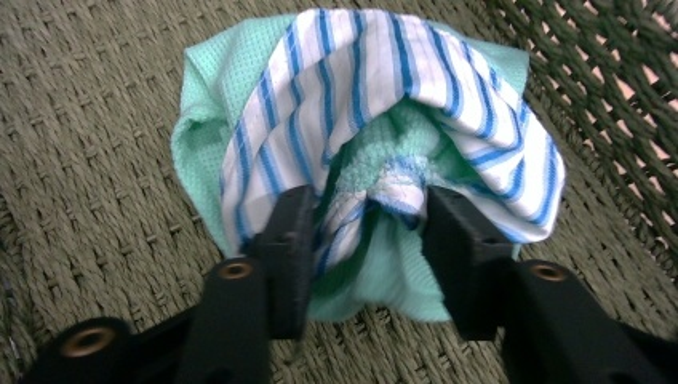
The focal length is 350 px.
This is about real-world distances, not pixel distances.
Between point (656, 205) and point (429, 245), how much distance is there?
13.0 centimetres

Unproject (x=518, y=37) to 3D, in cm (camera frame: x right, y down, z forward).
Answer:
(9.1, -7.9, 17.5)

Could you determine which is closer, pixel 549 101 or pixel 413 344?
pixel 413 344

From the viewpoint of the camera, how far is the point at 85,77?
17.0 centimetres

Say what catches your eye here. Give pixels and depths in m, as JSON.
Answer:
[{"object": "striped cloth", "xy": [384, 88], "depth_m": 0.091}, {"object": "basket", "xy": [104, 120], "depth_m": 0.165}]

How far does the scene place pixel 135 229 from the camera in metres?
0.154

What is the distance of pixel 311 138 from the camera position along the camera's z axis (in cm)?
10.3

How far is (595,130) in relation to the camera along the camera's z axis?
161 mm

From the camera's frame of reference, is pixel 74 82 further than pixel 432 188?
Yes

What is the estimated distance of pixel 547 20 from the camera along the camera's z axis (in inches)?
6.17

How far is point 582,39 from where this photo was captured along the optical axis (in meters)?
0.146

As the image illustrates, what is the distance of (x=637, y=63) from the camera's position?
0.433 ft

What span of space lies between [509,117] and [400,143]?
31 mm

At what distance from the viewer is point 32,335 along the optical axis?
0.452 ft

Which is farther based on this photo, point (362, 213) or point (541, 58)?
point (541, 58)

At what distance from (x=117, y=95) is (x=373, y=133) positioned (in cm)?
13.9

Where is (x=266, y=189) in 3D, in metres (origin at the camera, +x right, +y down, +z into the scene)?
(-0.022, -0.001, 0.104)

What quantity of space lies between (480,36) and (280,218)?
16.5cm
